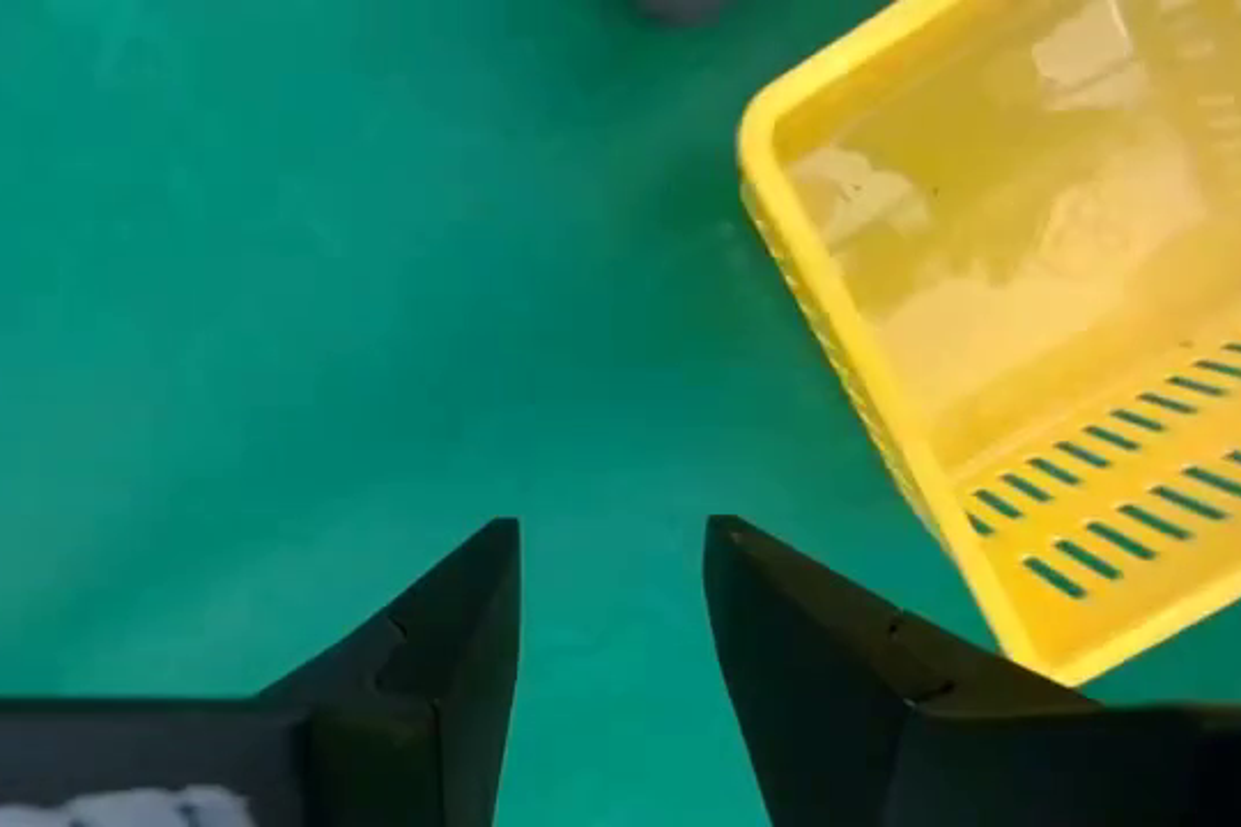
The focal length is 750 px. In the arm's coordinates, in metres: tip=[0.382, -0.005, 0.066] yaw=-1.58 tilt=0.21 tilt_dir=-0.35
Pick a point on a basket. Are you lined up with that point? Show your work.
Basket: at (1007, 157)
Spot straight below the gripper: (565, 451)
Gap right in the image ≈ 0.096 m
Gap up in the image ≈ 0.067 m
Image right, in the arm's axes = (cos(yaw), sin(yaw)) = (cos(-1.58), sin(-1.58)) = (-0.009, -1.000)
Image up, in the arm's axes = (-sin(yaw), cos(yaw)) = (1.000, -0.009)
Move = gap right × image right + gap up × image up = 0.096 × (-0.009, -1.000) + 0.067 × (1.000, -0.009) = (0.066, -0.097) m
New position = tip + move = (0.382, -0.005) + (0.066, -0.097) = (0.448, -0.102) m
Distance to move = √(0.066² + (-0.097)²) = 0.117 m
Lined up (within 0.02 m)? 0.117 ≥ 0.02, so no
